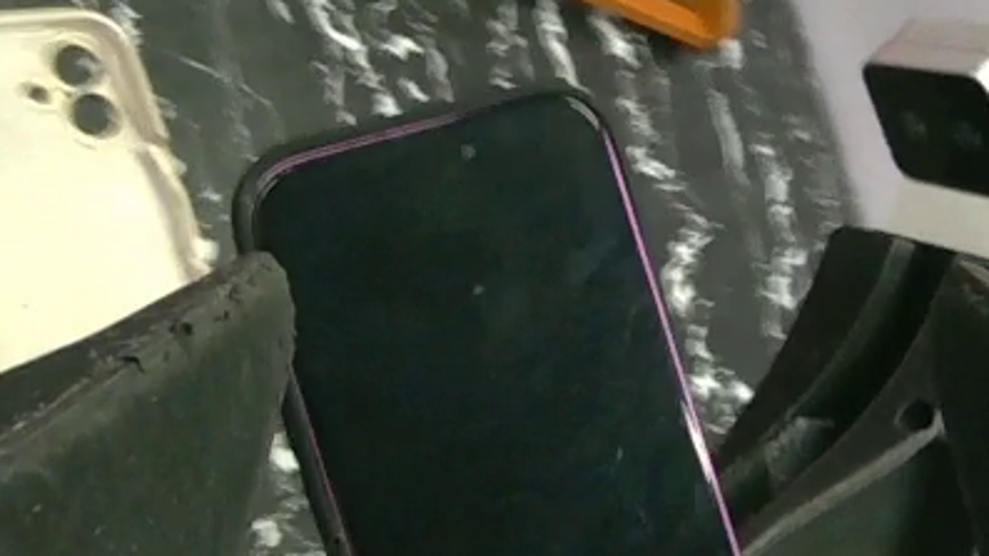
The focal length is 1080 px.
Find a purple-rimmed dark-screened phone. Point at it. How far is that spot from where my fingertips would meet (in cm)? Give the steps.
Where the fingertips would meet: pixel (608, 283), depth: about 14.9 cm
Purple-rimmed dark-screened phone: pixel (514, 397), depth: about 20.1 cm
Ahead = object depth - fingertip depth = 20.1 - 14.9 = 5.2 cm
Right of the fingertips: about -1.8 cm
Down from the fingertips: about 2.8 cm
Total distance = sqrt(ahead^2 + right^2 + down^2) = sqrt(5.2^2 + (-1.8)^2 + 2.8^2) = 6.2 cm
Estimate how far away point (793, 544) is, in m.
0.231
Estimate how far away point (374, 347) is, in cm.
19.7
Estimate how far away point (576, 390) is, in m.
0.204
